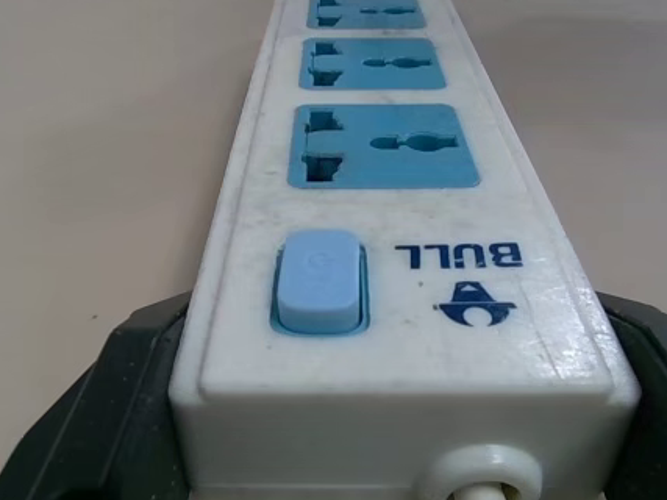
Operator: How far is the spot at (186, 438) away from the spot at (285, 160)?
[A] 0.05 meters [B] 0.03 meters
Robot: A
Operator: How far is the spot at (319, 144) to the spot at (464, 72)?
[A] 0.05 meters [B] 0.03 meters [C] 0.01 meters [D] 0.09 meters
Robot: A
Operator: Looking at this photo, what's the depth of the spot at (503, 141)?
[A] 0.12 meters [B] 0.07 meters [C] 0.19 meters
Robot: A
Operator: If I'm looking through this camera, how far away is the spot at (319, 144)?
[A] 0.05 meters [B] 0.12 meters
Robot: B
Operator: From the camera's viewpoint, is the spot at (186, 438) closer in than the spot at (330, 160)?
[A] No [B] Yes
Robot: B
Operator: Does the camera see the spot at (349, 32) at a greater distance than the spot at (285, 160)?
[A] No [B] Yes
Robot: B
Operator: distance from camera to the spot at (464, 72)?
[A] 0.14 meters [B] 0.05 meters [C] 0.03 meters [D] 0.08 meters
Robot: A
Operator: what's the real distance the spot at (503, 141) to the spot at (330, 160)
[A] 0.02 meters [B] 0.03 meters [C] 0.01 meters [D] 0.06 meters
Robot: B
